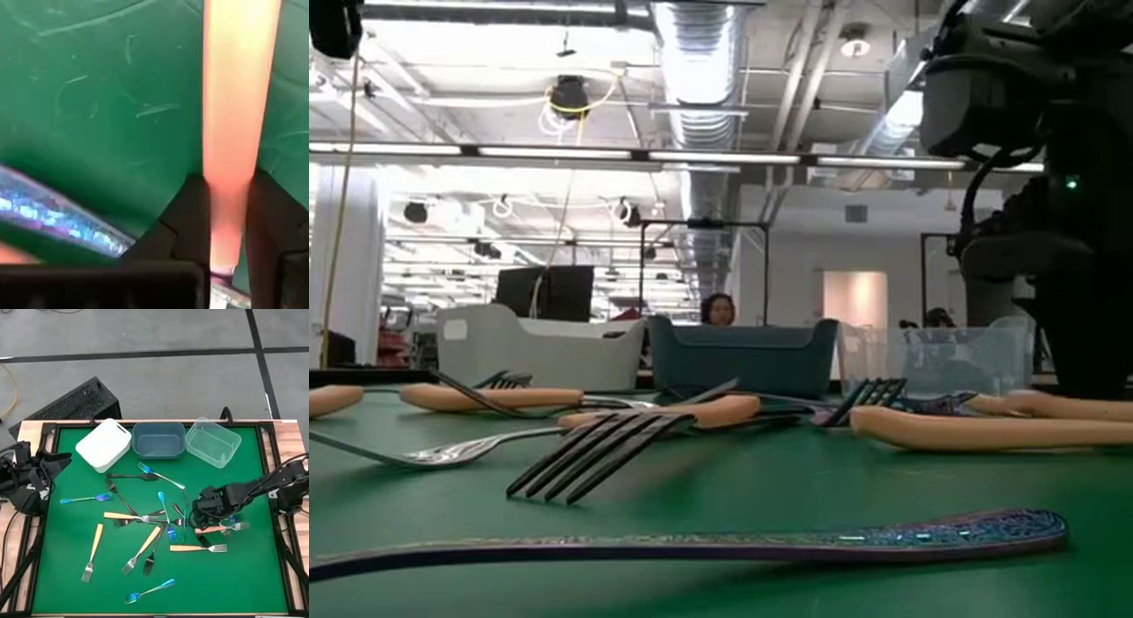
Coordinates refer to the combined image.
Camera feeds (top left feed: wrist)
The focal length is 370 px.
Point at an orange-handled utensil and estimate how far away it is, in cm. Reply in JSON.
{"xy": [240, 57], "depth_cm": 7.7}
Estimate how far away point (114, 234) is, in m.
0.096
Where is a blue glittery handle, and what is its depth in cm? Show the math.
Location: (33, 205)
Opposite edges: (37, 233), (53, 190)
Apparent size = sqrt((53 - 37)**2 + (233 - 190)**2) = 46 px
True size ~ 1.1 cm
Depth = focal length * true size / apparent size = 370 * 1.1 / 46 = 8.8 cm
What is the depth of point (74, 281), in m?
0.034
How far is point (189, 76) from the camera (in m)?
0.091
